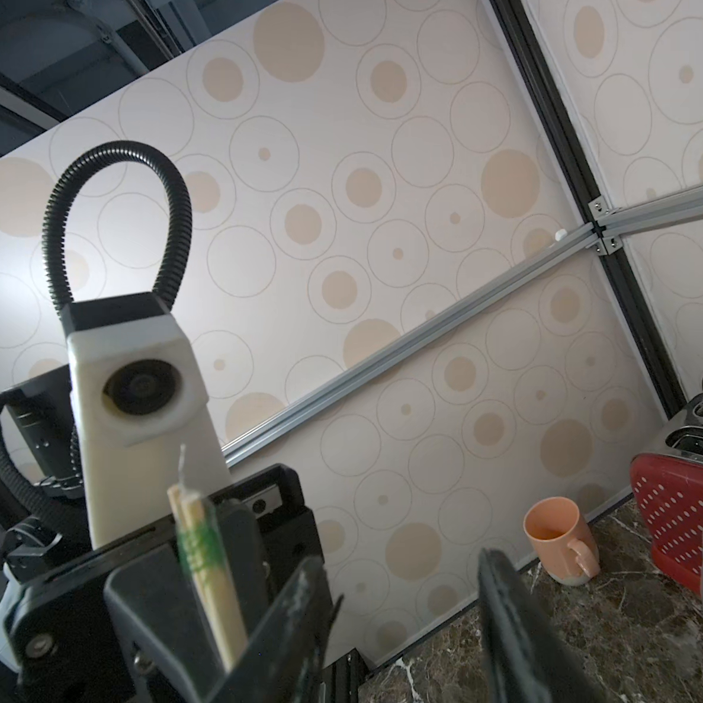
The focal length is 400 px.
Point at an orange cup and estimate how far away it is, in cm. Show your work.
Location: (557, 515)
Edge pixels: (538, 555), (589, 528)
Size in pixels = sqrt((589 - 538)**2 + (555 - 528)**2) = 58 px
Physical size ~ 8.5 cm
Distance from the camera = focal length * physical size / size in pixels = 400 * 8.5 / 58 = 58.6 cm
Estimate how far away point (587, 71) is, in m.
0.574
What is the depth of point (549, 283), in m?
0.707
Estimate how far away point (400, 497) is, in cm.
71.4
